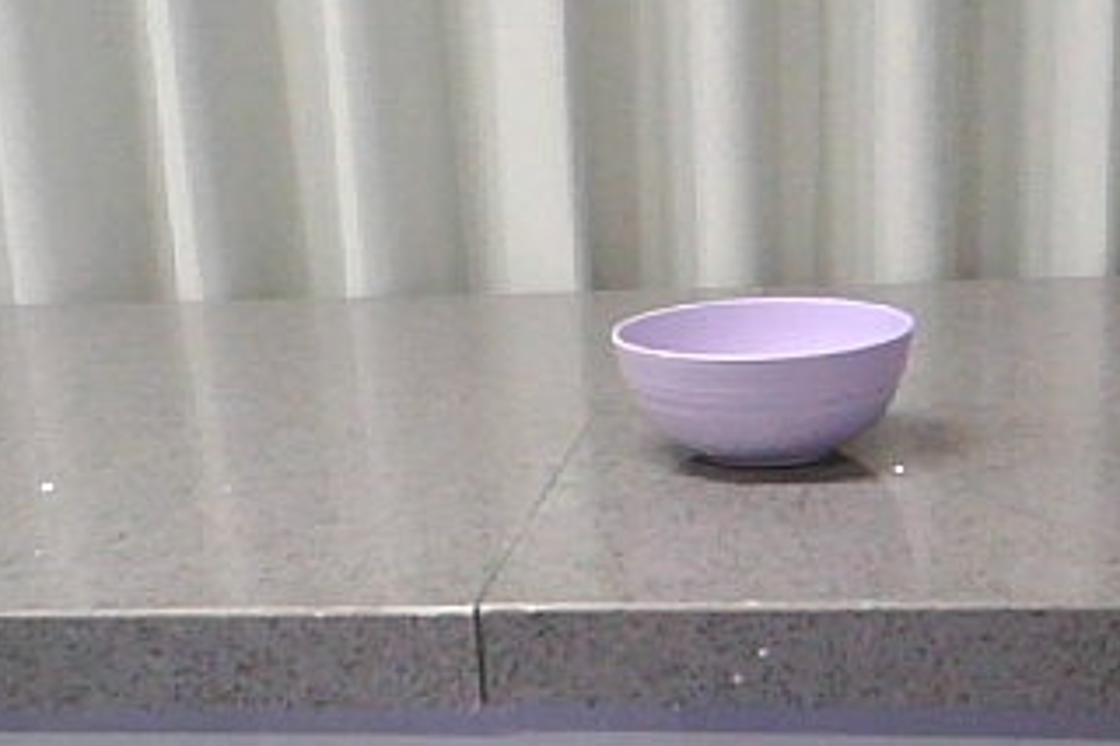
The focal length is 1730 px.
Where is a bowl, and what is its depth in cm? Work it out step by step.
Position in the image: (757, 380)
Edge pixels: (624, 380), (897, 380)
Size in pixels = 897 - 624 = 273 px
Actual size ≈ 11.6 cm
Distance = focal length × actual size / size in pixels = 1730 × 11.6 / 273 = 73.5 cm
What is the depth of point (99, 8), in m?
1.239
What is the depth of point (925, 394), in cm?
86.7
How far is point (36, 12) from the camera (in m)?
1.223
